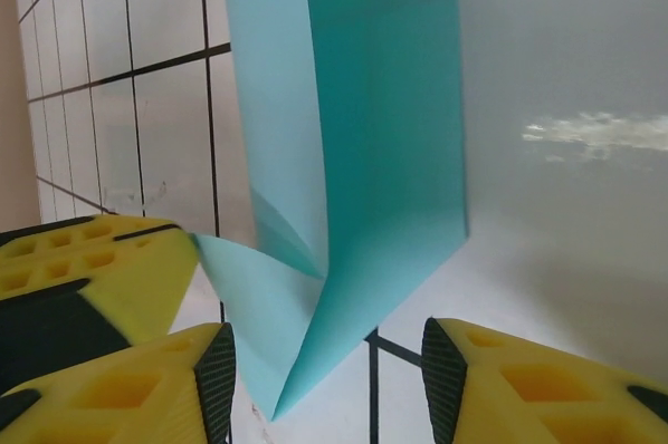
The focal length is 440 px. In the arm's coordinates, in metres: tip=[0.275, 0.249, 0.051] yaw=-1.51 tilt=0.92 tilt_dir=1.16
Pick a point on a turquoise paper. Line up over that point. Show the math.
Turquoise paper: pixel (343, 3)
Where the gripper would land: (440, 297)
Error right in the image ~ -0.032 m
Error up in the image ~ 0.083 m
Image right, in the arm's axes = (cos(yaw), sin(yaw)) = (cos(-1.51), sin(-1.51)) = (0.061, -0.998)
Image up, in the arm's axes = (-sin(yaw), cos(yaw)) = (0.998, 0.061)
Move = error right * image right + error up * image up = -0.032 * (0.061, -0.998) + 0.083 * (0.998, 0.061) = (0.081, 0.037) m
New position = tip + move = (0.275, 0.249) + (0.081, 0.037) = (0.356, 0.286) m
Length of the move = sqrt(0.081**2 + 0.037**2) = 0.089 m
Already lined up (within 0.02 m)? 0.089 >= 0.02, so no
